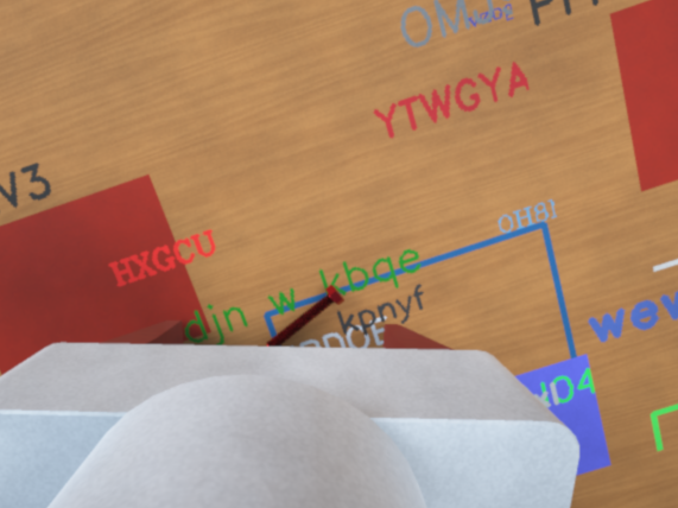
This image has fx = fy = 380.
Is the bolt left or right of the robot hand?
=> right
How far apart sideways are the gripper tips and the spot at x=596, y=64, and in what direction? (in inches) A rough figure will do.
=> right 5 inches
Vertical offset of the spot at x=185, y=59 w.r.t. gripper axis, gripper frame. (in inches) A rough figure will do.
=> up 4 inches
